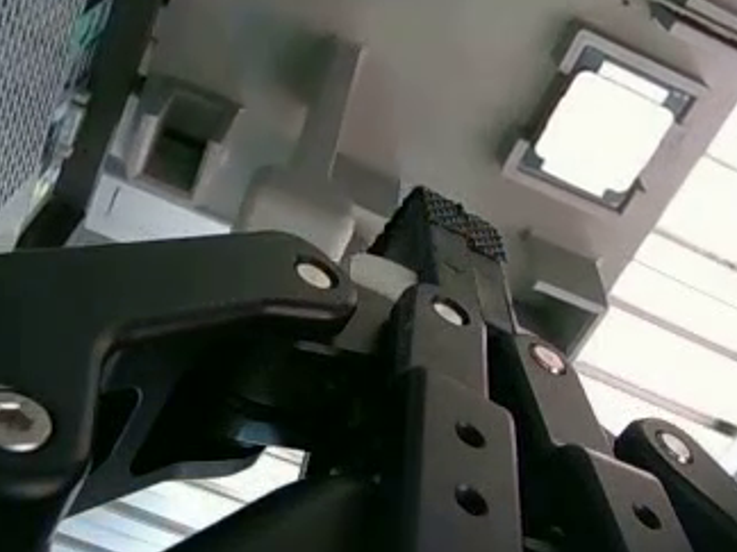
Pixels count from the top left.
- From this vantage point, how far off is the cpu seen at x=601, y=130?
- 34.7 cm
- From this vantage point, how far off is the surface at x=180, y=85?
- 36.1 cm
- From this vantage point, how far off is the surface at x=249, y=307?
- 10.4 cm
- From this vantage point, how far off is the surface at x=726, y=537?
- 10.9 cm
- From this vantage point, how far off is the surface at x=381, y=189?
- 36.7 cm
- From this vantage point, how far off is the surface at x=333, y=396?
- 11.4 cm
